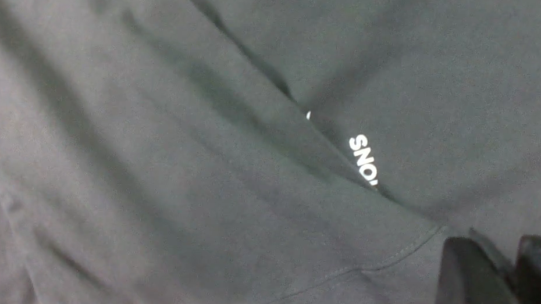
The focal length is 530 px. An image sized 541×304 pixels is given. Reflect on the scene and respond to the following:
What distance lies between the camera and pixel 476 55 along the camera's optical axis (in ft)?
0.861

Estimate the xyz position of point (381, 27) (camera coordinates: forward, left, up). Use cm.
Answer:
(27.2, -5.8, 6.6)

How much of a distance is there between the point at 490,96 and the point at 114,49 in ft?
0.665

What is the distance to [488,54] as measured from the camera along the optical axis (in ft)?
0.858

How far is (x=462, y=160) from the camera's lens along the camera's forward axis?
0.262m

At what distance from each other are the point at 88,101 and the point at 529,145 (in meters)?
0.235

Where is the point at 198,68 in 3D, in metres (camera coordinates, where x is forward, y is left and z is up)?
(0.290, 0.039, 0.046)

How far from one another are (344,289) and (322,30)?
0.135 m

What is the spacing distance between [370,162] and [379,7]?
0.082 meters

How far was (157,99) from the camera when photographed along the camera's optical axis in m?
0.293

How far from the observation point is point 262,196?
0.921 ft

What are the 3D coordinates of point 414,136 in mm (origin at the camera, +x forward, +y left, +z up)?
(268, -74, 8)

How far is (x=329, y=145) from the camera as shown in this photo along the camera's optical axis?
275 millimetres

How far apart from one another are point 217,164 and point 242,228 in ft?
0.121

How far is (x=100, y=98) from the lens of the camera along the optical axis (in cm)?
29.9

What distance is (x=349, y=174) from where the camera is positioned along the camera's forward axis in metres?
0.273

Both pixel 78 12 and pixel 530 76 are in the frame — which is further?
pixel 78 12

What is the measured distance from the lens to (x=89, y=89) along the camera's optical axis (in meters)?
0.301

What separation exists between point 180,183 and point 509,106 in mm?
176
